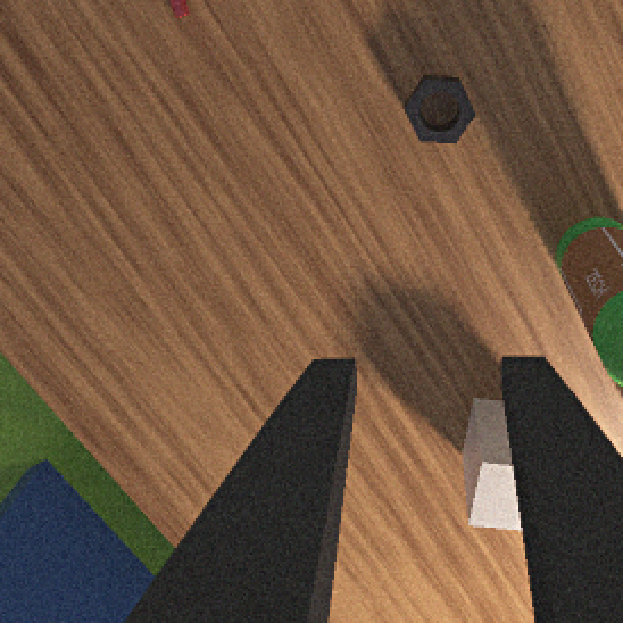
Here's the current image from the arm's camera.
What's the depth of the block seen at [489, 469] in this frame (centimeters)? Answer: 36.1 centimetres.
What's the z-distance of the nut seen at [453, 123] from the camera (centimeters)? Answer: 31.4 centimetres.
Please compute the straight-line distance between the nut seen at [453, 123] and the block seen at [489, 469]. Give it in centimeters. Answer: 19.0 centimetres.
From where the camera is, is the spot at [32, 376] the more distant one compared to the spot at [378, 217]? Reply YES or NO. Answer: YES.
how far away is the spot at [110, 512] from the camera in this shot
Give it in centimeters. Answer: 157.3 centimetres.
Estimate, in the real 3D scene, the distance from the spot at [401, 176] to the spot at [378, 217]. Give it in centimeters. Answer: 2.8 centimetres.
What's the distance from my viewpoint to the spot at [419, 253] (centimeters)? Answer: 36.5 centimetres.
